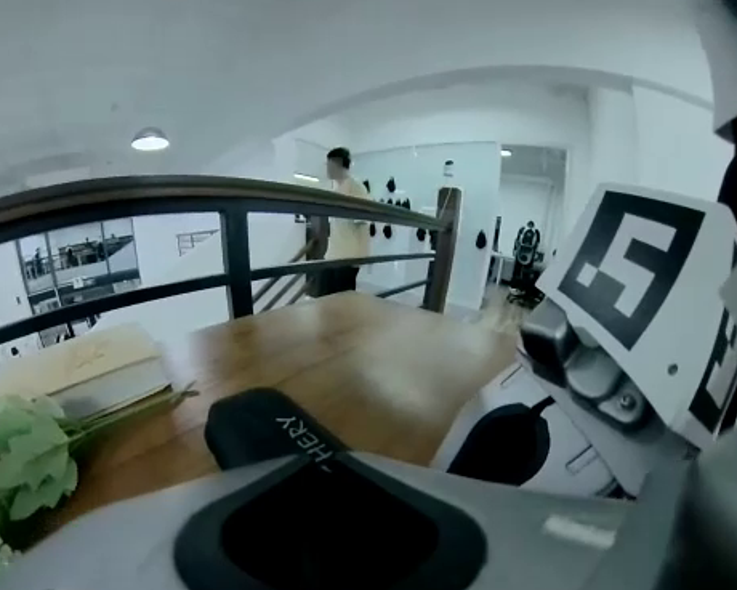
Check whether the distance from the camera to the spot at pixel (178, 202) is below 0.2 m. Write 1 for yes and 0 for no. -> 0
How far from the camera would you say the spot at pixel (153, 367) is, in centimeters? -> Roughly 18.0 cm
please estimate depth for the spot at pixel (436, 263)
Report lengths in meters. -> Roughly 1.732 m
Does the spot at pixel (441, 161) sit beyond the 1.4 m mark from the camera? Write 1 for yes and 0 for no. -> 1
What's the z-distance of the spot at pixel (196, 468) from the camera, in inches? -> Roughly 4.7 in
